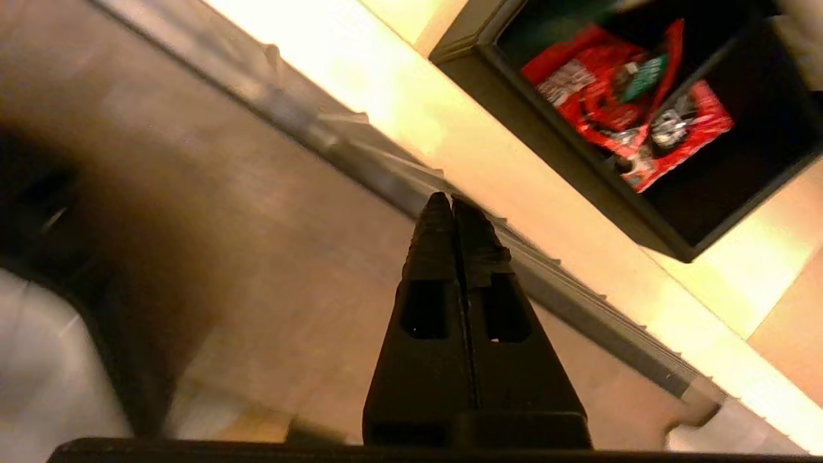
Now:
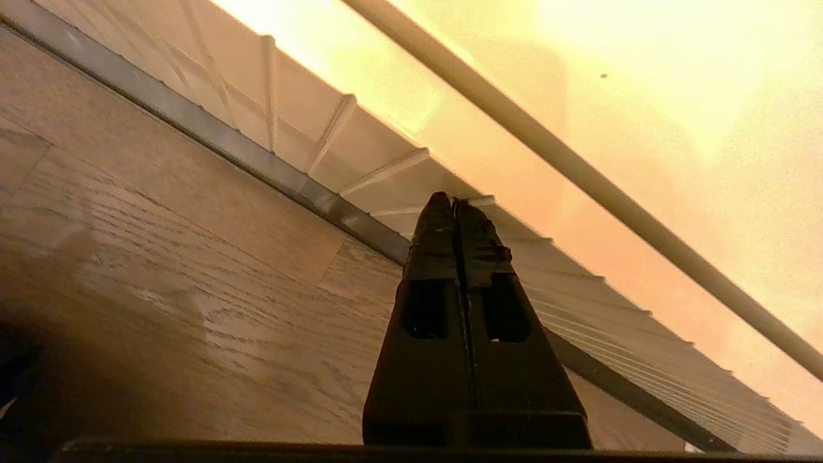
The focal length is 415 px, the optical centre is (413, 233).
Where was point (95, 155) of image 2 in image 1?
out of view
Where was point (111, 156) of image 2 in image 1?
out of view
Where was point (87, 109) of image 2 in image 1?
out of view
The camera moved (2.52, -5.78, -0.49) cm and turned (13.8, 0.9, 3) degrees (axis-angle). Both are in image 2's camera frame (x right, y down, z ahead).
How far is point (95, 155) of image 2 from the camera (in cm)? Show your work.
Match in image 1: out of view, so can't triangulate
Estimated depth ≈ 45.2 cm
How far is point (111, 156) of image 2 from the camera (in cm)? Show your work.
Match in image 1: out of view, so can't triangulate
Estimated depth ≈ 45.6 cm
